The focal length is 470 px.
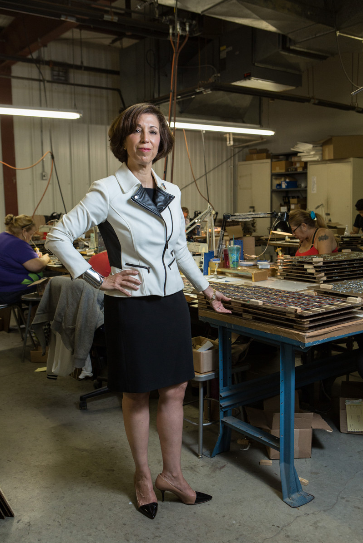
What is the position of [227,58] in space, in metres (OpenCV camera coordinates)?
(0.57, -2.65, 5.83)

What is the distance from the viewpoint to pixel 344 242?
543cm

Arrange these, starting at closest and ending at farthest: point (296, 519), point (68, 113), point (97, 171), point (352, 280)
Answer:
point (296, 519) → point (352, 280) → point (68, 113) → point (97, 171)

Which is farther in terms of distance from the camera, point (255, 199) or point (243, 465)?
point (255, 199)

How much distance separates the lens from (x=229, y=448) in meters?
2.38

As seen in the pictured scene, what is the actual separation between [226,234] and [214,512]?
133 inches

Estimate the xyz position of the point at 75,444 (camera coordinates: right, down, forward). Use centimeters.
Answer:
(-56, 92, 247)

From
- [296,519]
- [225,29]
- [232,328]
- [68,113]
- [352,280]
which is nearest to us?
[296,519]

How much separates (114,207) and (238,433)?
1.53 meters

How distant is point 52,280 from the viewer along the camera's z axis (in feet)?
9.53

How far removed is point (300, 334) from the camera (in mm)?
1774

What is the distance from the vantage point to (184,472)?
7.07 feet

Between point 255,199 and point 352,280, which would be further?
point 255,199

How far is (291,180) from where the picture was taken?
28.0 ft

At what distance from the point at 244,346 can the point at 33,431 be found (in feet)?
4.22

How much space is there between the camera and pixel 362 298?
2.13 meters

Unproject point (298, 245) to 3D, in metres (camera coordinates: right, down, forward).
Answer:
(1.37, -0.31, 5.50)

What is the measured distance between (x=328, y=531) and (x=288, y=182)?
721 cm

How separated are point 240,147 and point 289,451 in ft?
26.8

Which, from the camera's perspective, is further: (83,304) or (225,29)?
(225,29)

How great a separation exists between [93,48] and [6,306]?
5.36 m

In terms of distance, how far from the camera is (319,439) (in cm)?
245

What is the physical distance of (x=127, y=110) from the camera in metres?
1.70
